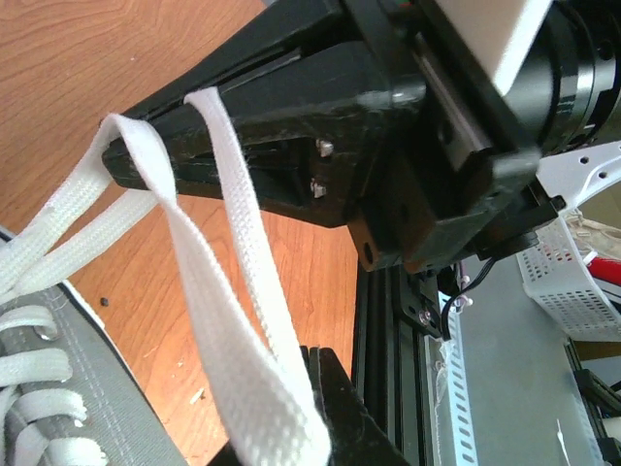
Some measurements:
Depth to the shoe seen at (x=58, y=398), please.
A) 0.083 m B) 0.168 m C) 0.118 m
C
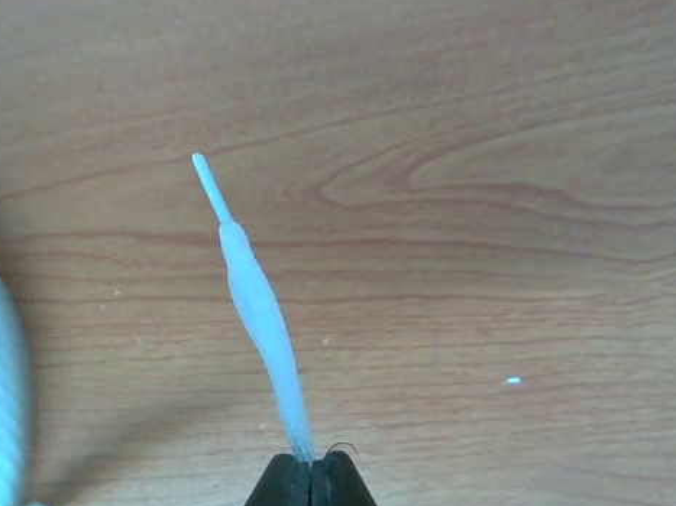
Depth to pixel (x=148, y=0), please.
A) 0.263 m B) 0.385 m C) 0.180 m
C
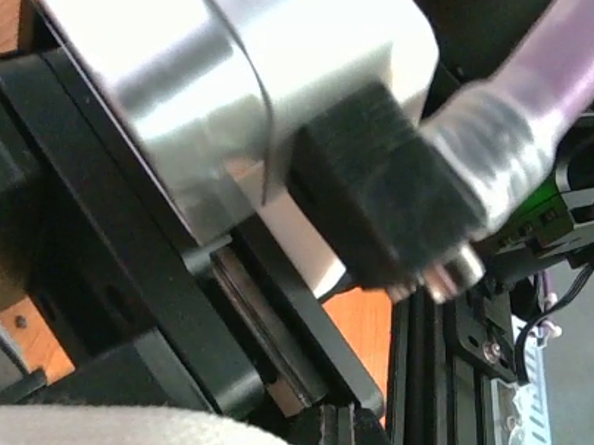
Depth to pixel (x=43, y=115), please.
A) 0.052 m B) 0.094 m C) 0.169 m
B
